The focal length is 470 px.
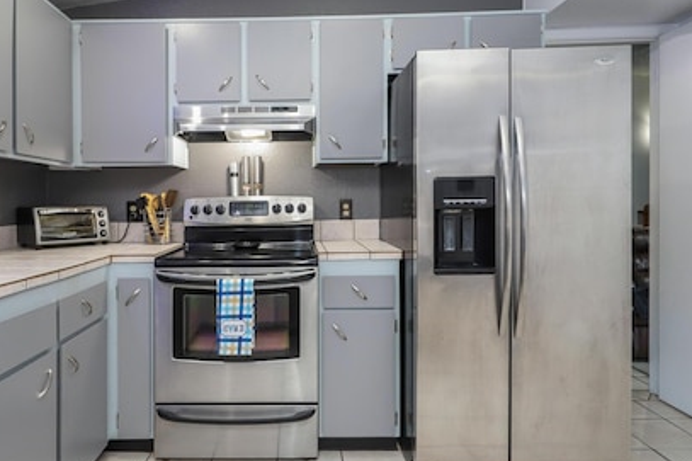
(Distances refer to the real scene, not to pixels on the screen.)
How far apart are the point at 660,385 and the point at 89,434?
313 cm

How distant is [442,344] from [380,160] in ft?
3.48

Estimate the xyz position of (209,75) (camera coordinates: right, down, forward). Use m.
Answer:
(-0.75, -0.84, 2.46)

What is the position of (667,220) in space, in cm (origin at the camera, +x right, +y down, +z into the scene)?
(179, -7, 290)

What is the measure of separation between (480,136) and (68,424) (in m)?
1.98

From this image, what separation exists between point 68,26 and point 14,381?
6.18ft

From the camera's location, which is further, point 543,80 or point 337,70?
point 337,70

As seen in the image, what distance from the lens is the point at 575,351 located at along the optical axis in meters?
2.11

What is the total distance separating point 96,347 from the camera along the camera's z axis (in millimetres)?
1970

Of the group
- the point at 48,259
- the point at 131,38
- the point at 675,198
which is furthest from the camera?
the point at 675,198

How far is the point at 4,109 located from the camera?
5.83 feet

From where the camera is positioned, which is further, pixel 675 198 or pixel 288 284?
pixel 675 198

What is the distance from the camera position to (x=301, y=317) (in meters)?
2.20

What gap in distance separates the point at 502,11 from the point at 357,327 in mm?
2013

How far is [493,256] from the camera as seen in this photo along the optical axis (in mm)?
2079

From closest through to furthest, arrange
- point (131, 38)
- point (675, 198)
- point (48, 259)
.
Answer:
point (48, 259)
point (131, 38)
point (675, 198)

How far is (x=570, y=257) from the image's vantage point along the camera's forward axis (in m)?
2.08

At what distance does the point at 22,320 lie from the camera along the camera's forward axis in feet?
4.48

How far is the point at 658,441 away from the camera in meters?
2.58

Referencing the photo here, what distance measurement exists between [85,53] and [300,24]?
1.17 meters

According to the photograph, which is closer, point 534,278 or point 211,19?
point 534,278

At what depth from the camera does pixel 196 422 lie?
7.00 feet

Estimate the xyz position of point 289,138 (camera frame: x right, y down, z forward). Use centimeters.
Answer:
(-36, -57, 285)
